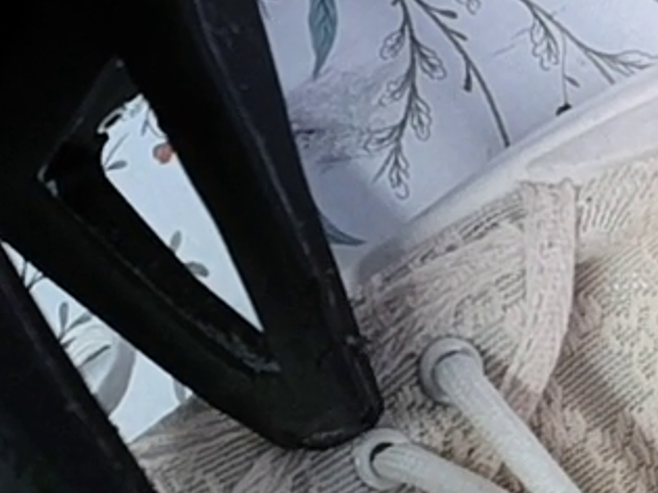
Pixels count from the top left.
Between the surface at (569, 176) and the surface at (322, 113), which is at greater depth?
the surface at (322, 113)
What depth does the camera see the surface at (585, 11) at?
148 millimetres
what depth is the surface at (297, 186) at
84 millimetres
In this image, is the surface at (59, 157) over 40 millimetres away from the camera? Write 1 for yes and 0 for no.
1
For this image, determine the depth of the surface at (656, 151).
92 millimetres
